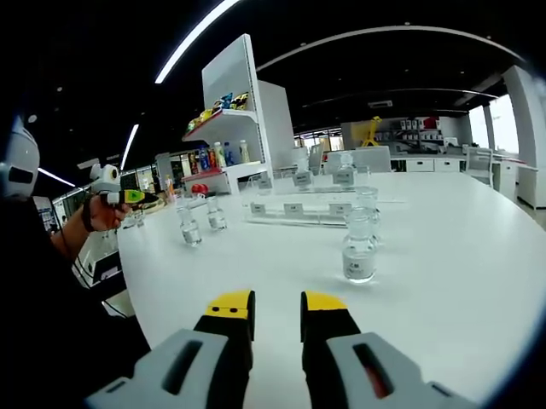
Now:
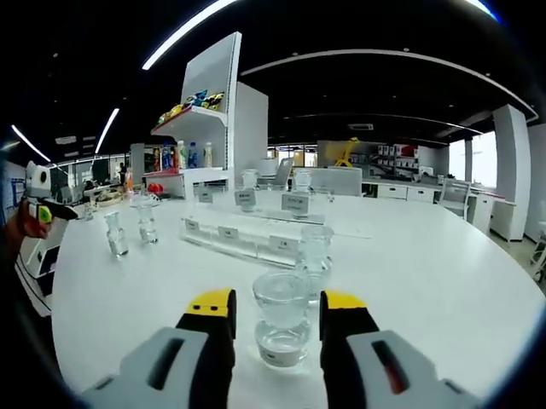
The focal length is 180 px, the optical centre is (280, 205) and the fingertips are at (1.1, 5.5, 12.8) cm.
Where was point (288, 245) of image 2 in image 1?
[344, 209]
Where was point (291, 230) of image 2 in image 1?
[344, 197]
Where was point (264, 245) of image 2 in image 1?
[325, 213]
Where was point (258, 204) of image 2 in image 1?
[313, 182]
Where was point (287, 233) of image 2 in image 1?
[342, 200]
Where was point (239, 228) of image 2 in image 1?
[302, 203]
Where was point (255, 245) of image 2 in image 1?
[317, 215]
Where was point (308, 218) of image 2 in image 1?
[355, 188]
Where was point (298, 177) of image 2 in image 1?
[341, 157]
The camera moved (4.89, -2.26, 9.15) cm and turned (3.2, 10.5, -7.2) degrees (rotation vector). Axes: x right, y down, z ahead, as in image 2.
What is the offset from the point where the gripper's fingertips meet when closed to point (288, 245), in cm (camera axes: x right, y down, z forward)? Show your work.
Same point in image 1: (344, 209)
Lens distortion: small
Without the rotation = (344, 209) rotated by (-3.2, -10.5, 7.2) degrees = (307, 224)
Disparity in y = 224 - 245 = -21 px
Pixels from centre = 224 - 205 = 19 px
Depth = (focal length * move down - pixels from centre * move ahead) / disparity = (180 * (-2.26) - 19 * 9.15) / (-21) = (-406.8 - 173.85) / (-21) = -580.65 / (-21) = 27.6 cm
Right of the camera: about 1.4 cm
Down from the camera: about 6.4 cm
Offset = (right, down, depth) - fingertips = (1.4, 6.4, 27.6) - (1.1, 5.5, 12.8) = (0.3, 0.9, 14.8) cm
Between the fingers? no
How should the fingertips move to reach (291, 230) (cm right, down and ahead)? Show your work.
Same point in image 1: (344, 197)
Lens distortion: too large to triangulate
Depth: about 29.5 cm
Right of the camera = (x - centre x) * depth / focal length = (291 - 280) * 29.5 / 180 = 1.8 cm
Down from the camera = (y - centre y) * depth / focal length = (230 - 205) * 29.5 / 180 = 4.1 cm
Offset = (right, down, depth) - fingertips = (1.8, 4.1, 29.5) - (1.1, 5.5, 12.8) = (0.7, -1.4, 16.7) cm
Between the fingers? no
